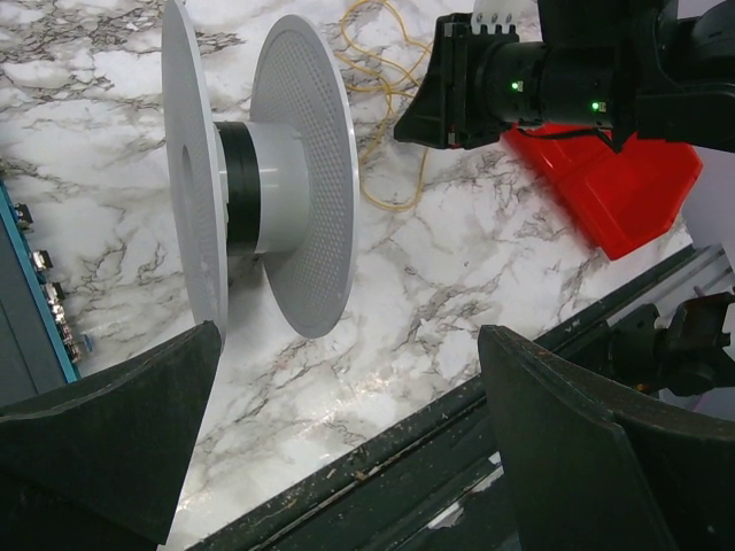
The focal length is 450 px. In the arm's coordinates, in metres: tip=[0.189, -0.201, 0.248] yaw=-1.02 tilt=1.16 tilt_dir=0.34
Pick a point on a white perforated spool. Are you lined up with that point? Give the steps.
White perforated spool: at (300, 92)
Where the gripper would land if lowered straight down: (235, 368)
Gap right in the image ≈ 0.001 m
Gap up in the image ≈ 0.146 m
Image right, in the arm's axes = (cos(yaw), sin(yaw)) = (cos(-1.02), sin(-1.02)) = (0.523, -0.852)
Image up, in the arm's axes = (-sin(yaw), cos(yaw)) = (0.852, 0.523)
Move = gap right × image right + gap up × image up = 0.001 × (0.523, -0.852) + 0.146 × (0.852, 0.523) = (0.125, 0.076) m
New position = tip + move = (0.189, -0.201) + (0.125, 0.076) = (0.314, -0.125) m
Length of the move = √(0.125² + 0.076²) = 0.146 m
Lined up (within 0.02 m)? 0.146 ≥ 0.02, so no
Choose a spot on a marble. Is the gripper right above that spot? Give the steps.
Marble: at (488, 251)
Where the gripper would land if lowered straight down: (235, 368)
Gap right in the image ≈ 0.260 m
Gap up in the image ≈ 0.130 m
Image right, in the arm's axes = (cos(yaw), sin(yaw)) = (cos(-1.02), sin(-1.02)) = (0.523, -0.852)
Image up, in the arm's axes = (-sin(yaw), cos(yaw)) = (0.852, 0.523)
Move = gap right × image right + gap up × image up = 0.260 × (0.523, -0.852) + 0.130 × (0.852, 0.523) = (0.247, -0.154) m
New position = tip + move = (0.189, -0.201) + (0.247, -0.154) = (0.436, -0.355) m
Length of the move = √(0.247² + (-0.154)²) = 0.291 m
Lined up (within 0.02 m)? 0.291 ≥ 0.02, so no
